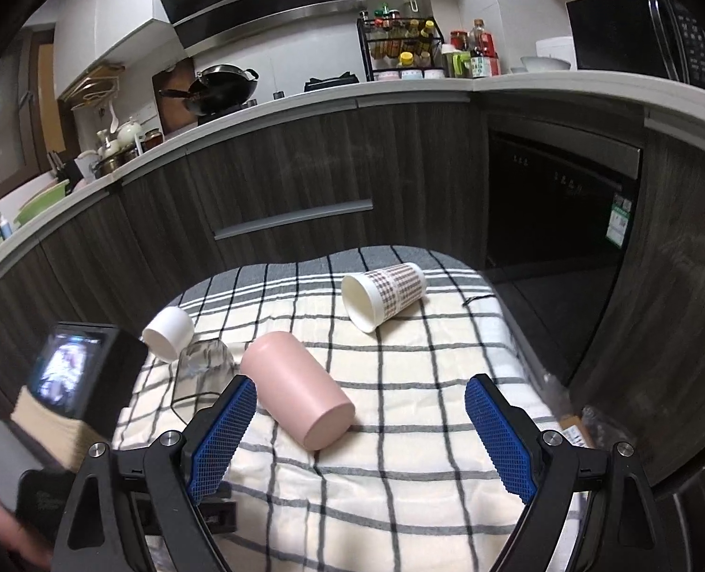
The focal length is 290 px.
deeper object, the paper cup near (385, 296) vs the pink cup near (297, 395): paper cup
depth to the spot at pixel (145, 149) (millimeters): 1105
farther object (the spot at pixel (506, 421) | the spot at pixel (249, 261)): spot at pixel (249, 261)
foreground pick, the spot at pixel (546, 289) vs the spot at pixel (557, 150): spot at pixel (557, 150)
